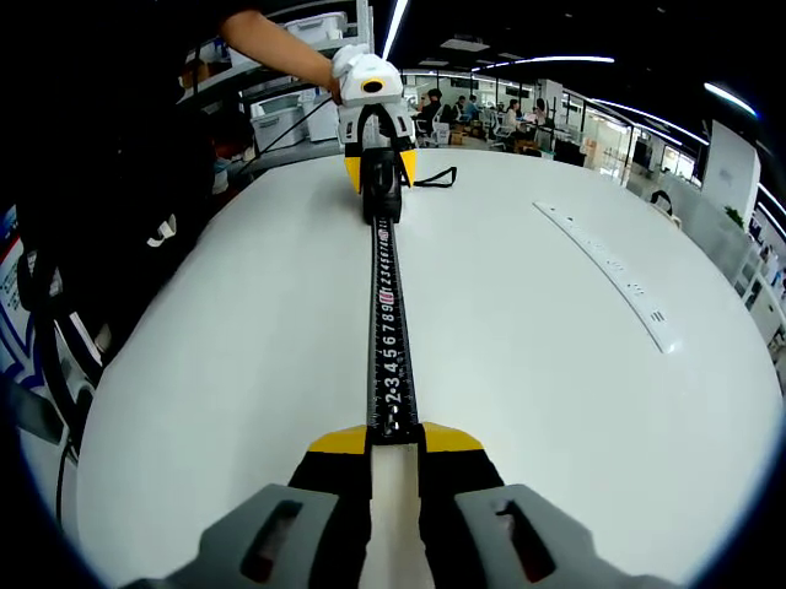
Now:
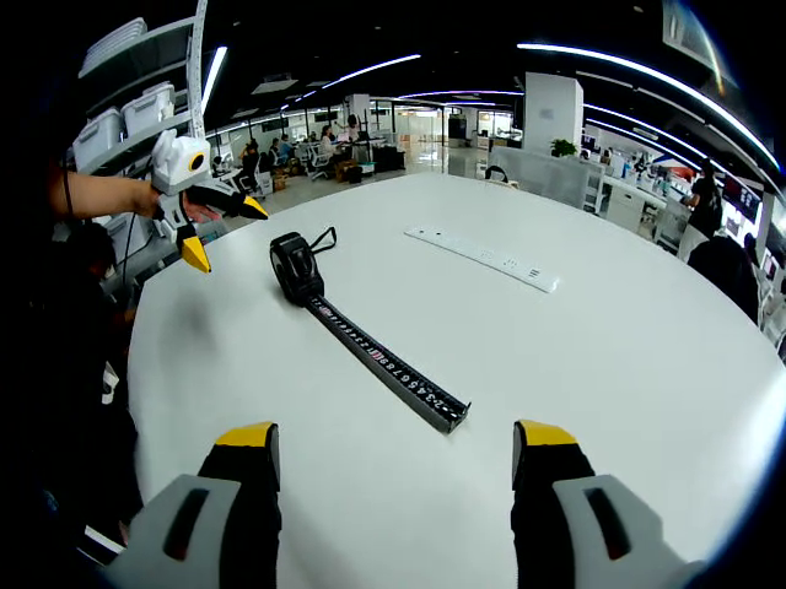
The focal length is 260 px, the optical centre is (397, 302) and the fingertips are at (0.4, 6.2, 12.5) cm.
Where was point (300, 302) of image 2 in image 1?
[368, 219]
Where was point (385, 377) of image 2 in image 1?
[372, 323]
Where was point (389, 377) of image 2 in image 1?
[374, 326]
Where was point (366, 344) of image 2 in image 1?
[388, 282]
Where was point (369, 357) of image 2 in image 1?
[376, 296]
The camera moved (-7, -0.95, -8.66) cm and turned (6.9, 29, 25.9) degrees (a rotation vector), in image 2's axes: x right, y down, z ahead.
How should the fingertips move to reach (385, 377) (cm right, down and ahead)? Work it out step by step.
Same point in image 1: (372, 323)
Lens distortion: small
Corrected for the turn = (372, 323) rotated by (-6.9, -29, -25.9) degrees = (245, 407)
Disparity in x = 245 - 385 = -140 px
Pixels from centre = 245 - 397 = -152 px
Depth = (focal length * move right - pixels from centre * move ahead) / disparity = (260 * (-7) - (-152) * (-8.66)) / (-140) = (-1820 - 1316.32) / (-140) = -3136.32 / (-140) = 22.4 cm
Right of the camera ≈ -1.1 cm
Down from the camera ≈ 6.7 cm
Offset = (right, down, depth) - fingertips = (-1.1, 6.7, 22.4) - (0.4, 6.2, 12.5) = (-1.5, 0.5, 9.9) cm
Between the fingers? no
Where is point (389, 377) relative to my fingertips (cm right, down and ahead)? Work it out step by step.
Same point in image 1: (374, 326)
Lens distortion: small
Corrected for the turn = (374, 326) rotated by (-6.9, -29, -25.9) degrees = (250, 408)
Disparity in x = 250 - 389 = -139 px
Pixels from centre = 250 - 397 = -147 px
Depth = (focal length * move right - pixels from centre * move ahead) / disparity = (260 * (-7) - (-147) * (-8.66)) / (-139) = (-1820 - 1273.02) / (-139) = -3093.02 / (-139) = 22.3 cm
Right of the camera ≈ -0.7 cm
Down from the camera ≈ 6.6 cm
Offset = (right, down, depth) - fingertips = (-0.7, 6.6, 22.3) - (0.4, 6.2, 12.5) = (-1.1, 0.4, 9.8) cm
Between the fingers? no
